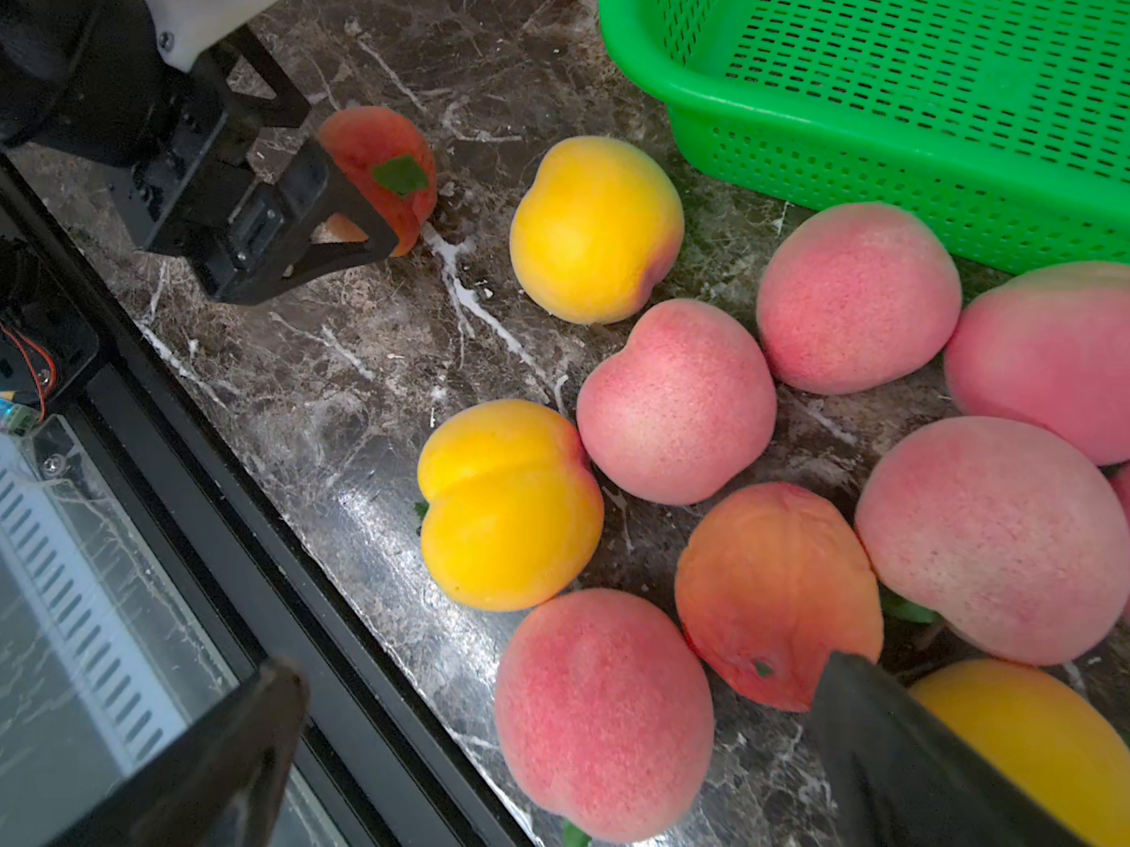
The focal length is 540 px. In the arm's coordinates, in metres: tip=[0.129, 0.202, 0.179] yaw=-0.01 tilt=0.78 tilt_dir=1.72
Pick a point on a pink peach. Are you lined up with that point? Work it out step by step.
Pink peach: at (601, 721)
Where the gripper would land if lowered straight down: (612, 620)
Error right in the image ≈ -0.004 m
Error up in the image ≈ -0.028 m
Image right, in the arm's axes = (cos(yaw), sin(yaw)) = (cos(-0.01), sin(-0.01)) = (1.000, -0.010)
Image up, in the arm's axes = (-sin(yaw), cos(yaw)) = (0.010, 1.000)
Move = error right × image right + error up × image up = -0.004 × (1.000, -0.010) + (-0.028) × (0.010, 1.000) = (-0.004, -0.028) m
New position = tip + move = (0.129, 0.202) + (-0.004, -0.028) = (0.125, 0.174) m
Distance to move = √((-0.004)² + (-0.028)²) = 0.028 m
Lined up (within 0.02 m)? 0.028 ≥ 0.02, so no
